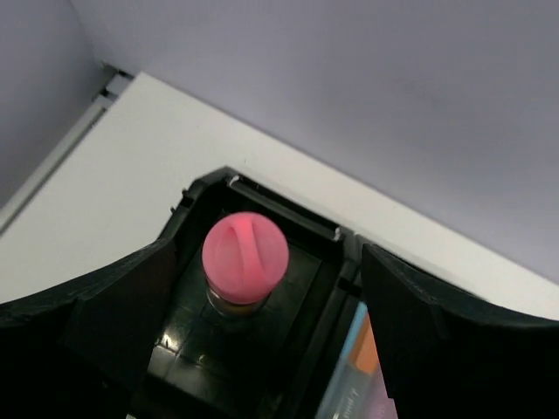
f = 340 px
The side-to-side move that centers the gripper on the stubby pink-capped tube is 0.9 centimetres left.
